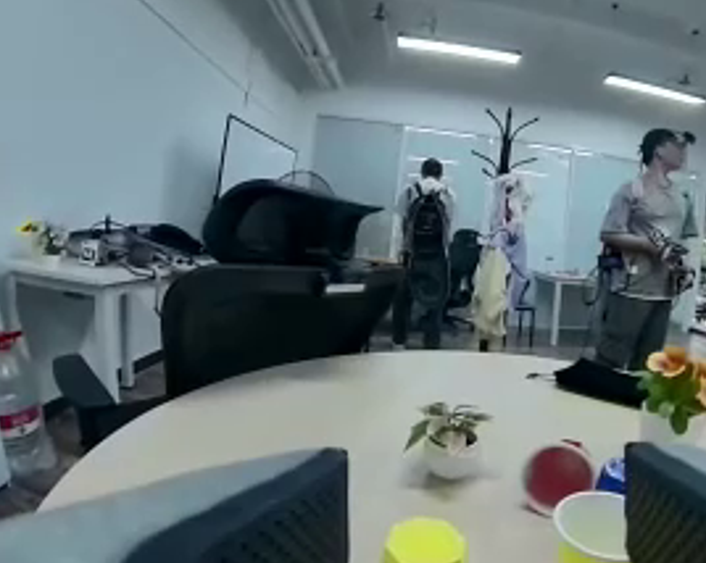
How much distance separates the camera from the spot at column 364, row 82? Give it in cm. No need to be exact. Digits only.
468
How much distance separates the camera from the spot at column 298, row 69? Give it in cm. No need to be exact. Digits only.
458
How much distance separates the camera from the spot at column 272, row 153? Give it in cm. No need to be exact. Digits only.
350
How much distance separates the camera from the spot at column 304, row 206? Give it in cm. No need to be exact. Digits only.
68
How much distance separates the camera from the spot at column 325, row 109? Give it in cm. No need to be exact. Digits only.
480
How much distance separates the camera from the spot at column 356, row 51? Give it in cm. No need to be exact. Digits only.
464
